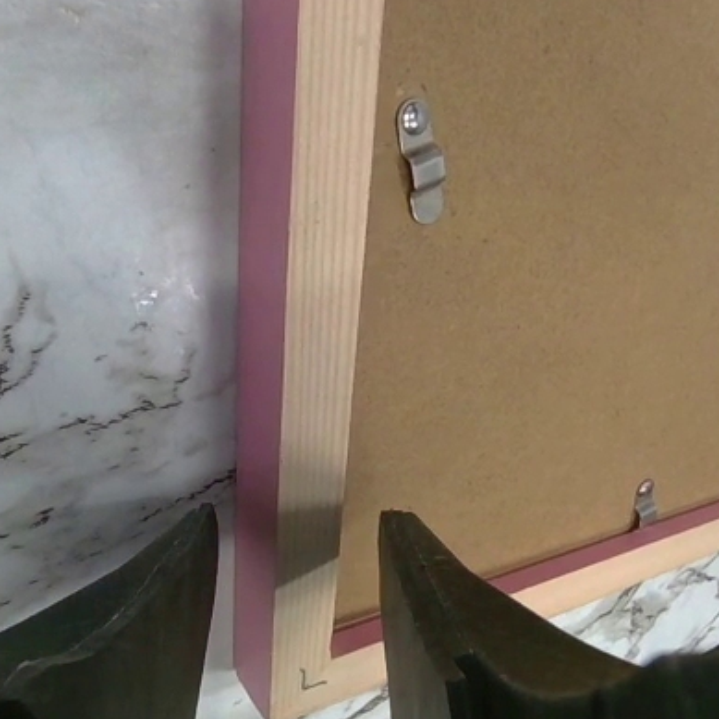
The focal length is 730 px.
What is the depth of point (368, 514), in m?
0.168
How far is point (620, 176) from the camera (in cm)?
16.7
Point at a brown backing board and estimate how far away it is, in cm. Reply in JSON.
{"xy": [664, 283], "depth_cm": 19.0}
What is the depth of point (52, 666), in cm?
7.1
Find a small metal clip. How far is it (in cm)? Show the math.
Location: (422, 152)
Edge pixels: (412, 98), (434, 222)
Size in pixels = sqrt((434 - 412)^2 + (222 - 98)^2) = 126 px
Real size ≈ 2.3 cm
Depth = focal length * real size / size in pixels = 730 * 2.3 / 126 = 13.3 cm
